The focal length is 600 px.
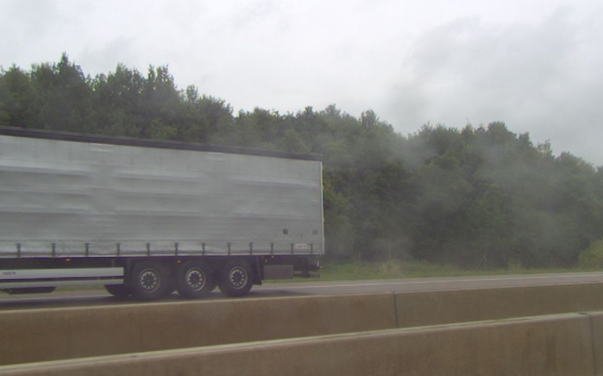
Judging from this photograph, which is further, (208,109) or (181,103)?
(208,109)

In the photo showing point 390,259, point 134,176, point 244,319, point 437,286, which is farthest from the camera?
point 390,259

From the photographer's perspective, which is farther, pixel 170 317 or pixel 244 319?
pixel 244 319

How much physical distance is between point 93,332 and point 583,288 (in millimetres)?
7129

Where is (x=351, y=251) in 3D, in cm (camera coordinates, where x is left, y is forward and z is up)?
(-152, 1880, -191)

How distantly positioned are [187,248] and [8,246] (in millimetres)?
4479

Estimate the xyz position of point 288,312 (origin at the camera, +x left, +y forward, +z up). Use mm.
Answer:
(132, 5956, -1198)

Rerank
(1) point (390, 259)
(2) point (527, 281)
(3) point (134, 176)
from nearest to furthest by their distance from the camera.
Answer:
(2) point (527, 281) < (3) point (134, 176) < (1) point (390, 259)

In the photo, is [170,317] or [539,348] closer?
[539,348]

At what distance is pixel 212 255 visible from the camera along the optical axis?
635 inches

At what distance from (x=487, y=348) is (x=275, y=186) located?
13458 millimetres

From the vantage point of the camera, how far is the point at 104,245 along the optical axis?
14449mm

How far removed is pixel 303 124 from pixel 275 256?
52.6 meters

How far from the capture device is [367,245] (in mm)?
18672

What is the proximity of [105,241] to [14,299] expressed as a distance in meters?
10.4

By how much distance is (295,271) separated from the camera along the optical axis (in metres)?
17.8

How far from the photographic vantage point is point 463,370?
4.02 metres

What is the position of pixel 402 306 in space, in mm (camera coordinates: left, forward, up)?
(-1139, 6912, -1308)

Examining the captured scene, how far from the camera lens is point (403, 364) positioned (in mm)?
3690

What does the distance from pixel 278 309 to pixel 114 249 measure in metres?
9.86

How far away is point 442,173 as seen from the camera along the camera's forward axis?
65.1m

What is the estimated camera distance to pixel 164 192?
51.1 ft

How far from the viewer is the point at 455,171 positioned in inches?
2566
